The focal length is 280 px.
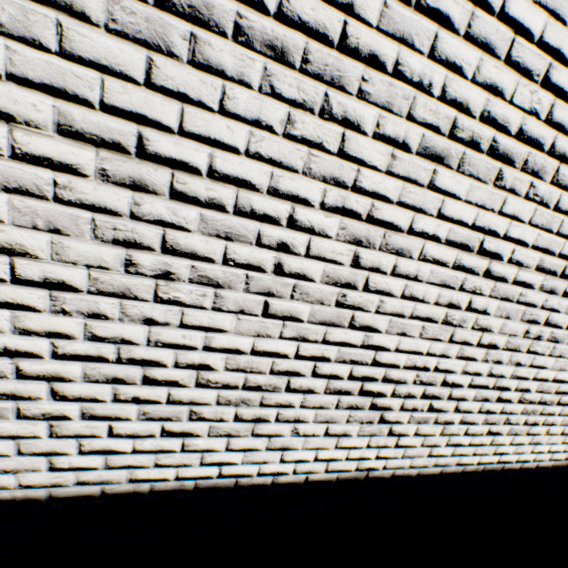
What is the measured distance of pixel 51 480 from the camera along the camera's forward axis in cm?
150

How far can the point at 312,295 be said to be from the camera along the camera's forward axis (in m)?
1.48

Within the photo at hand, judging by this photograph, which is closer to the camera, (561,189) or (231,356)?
(231,356)

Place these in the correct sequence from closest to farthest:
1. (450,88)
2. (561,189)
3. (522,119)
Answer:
(450,88) → (522,119) → (561,189)

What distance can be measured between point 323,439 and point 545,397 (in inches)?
79.5

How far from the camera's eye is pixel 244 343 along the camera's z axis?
1482 millimetres

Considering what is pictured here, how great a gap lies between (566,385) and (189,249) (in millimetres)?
3233

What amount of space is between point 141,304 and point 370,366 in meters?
1.35

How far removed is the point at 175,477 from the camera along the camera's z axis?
1.71 m

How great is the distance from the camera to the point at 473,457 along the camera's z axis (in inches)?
98.1

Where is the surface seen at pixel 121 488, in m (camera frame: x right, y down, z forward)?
(-0.94, 1.18, 1.64)

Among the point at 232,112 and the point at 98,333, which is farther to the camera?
the point at 98,333

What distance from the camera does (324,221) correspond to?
4.40ft

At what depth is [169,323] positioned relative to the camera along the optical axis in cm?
134

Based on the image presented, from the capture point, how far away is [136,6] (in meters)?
0.91

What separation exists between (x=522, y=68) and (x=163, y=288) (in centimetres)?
192

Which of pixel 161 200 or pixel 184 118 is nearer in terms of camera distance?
pixel 184 118

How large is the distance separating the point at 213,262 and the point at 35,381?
0.97m

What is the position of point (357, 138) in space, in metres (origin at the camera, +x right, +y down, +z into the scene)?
(0.32, -0.63, 1.24)

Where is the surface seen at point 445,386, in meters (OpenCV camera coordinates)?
(1.15, 0.73, 2.03)

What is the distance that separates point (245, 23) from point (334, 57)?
348 millimetres

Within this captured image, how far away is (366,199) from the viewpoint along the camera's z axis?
1352mm

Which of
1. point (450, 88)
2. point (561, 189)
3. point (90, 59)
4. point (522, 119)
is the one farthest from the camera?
point (561, 189)
